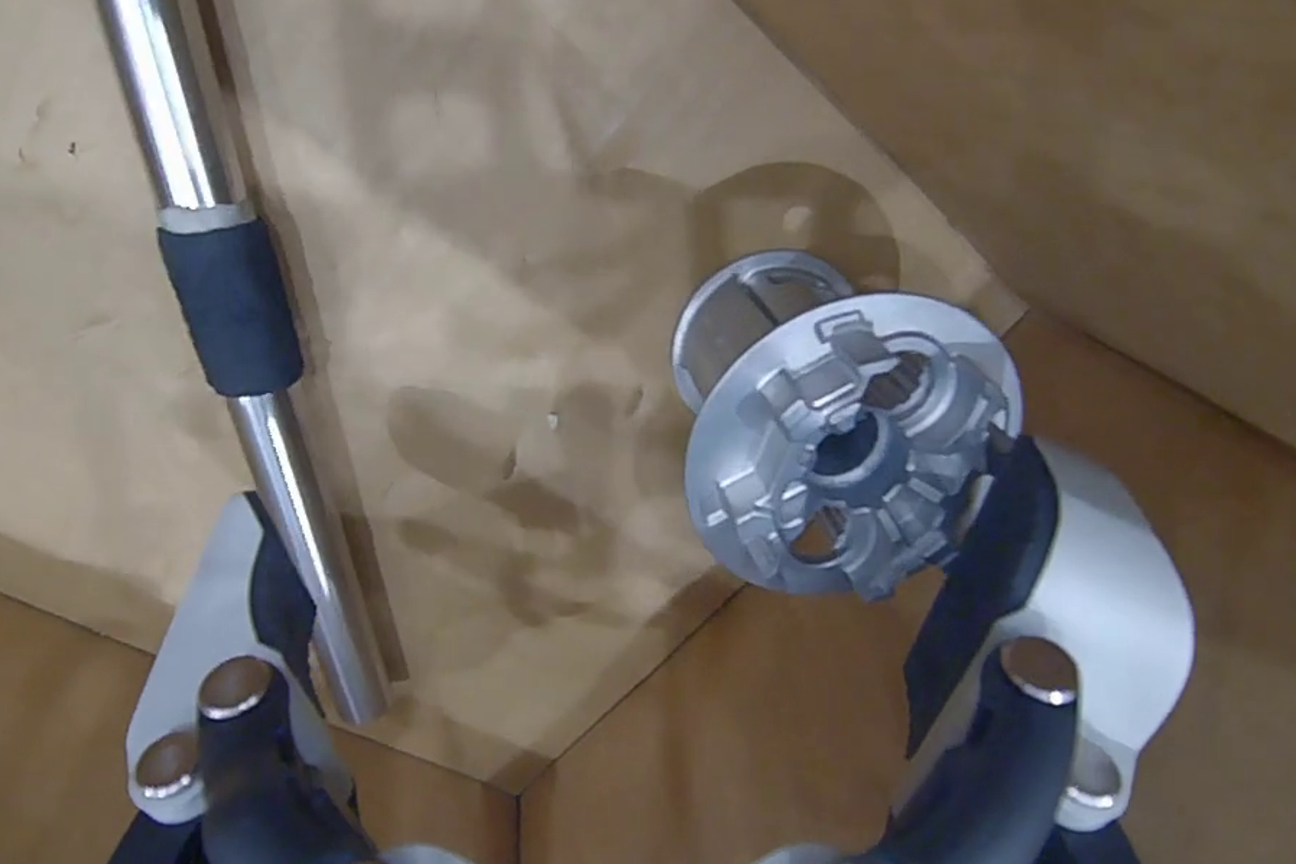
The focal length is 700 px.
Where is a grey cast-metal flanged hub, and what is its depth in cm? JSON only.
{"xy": [835, 457], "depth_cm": 12.5}
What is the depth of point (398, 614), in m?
0.19
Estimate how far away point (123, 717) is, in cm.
17.6
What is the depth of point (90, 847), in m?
0.16
